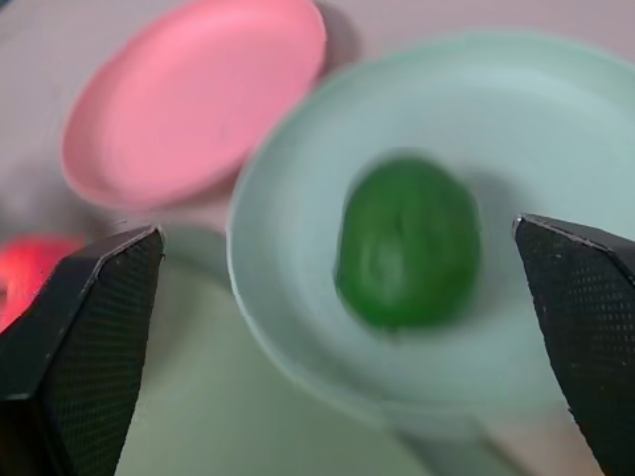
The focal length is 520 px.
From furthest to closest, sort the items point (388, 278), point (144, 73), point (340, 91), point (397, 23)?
point (144, 73)
point (397, 23)
point (340, 91)
point (388, 278)

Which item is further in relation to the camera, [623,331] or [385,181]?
[385,181]

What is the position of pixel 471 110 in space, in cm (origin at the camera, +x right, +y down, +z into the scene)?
(7.7, -6.4, 26.1)

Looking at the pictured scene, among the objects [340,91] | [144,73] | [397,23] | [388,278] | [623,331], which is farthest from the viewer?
[144,73]

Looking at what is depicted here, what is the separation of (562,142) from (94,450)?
0.751ft

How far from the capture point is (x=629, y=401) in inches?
2.86

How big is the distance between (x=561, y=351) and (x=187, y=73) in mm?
344

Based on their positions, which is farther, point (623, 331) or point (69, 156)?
point (69, 156)

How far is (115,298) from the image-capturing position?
7.6 centimetres

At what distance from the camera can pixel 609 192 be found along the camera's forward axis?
21.7 centimetres

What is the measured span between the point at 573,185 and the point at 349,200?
0.10 metres

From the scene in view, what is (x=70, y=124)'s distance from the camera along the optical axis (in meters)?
0.35

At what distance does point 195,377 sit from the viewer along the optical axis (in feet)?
0.79

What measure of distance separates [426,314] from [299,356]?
0.05m

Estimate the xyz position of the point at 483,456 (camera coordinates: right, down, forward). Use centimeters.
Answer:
(5.7, 7.6, 18.7)

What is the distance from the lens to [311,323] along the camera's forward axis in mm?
225

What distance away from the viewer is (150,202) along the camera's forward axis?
0.29 m

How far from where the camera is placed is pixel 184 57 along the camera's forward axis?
0.38 meters

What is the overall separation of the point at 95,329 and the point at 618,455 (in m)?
0.07

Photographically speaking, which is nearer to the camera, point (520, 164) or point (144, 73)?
point (520, 164)

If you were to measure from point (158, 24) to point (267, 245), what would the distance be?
239 mm

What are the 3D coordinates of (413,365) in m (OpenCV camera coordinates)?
(0.036, 0.048, 0.204)

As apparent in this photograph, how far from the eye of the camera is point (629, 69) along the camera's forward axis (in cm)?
22.3
